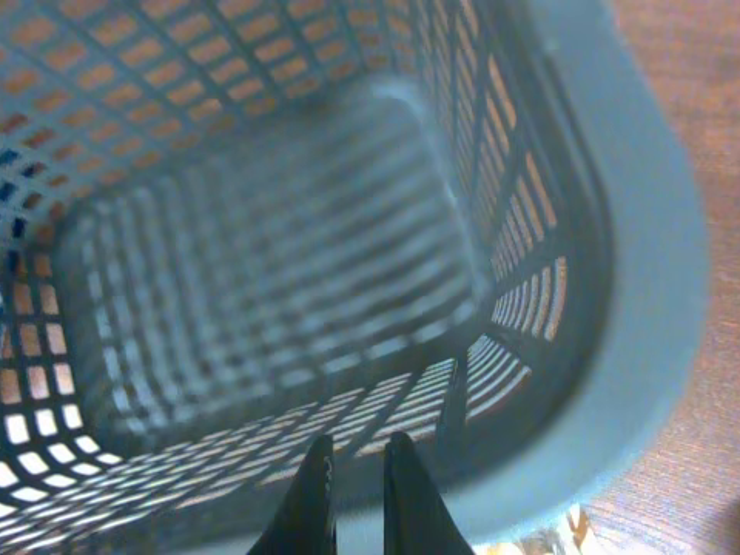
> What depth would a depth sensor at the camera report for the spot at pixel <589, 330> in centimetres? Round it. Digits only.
11
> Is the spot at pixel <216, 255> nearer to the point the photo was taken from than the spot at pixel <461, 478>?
No
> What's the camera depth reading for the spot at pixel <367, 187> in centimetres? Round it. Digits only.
40
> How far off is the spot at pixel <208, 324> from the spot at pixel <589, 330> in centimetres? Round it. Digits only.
36
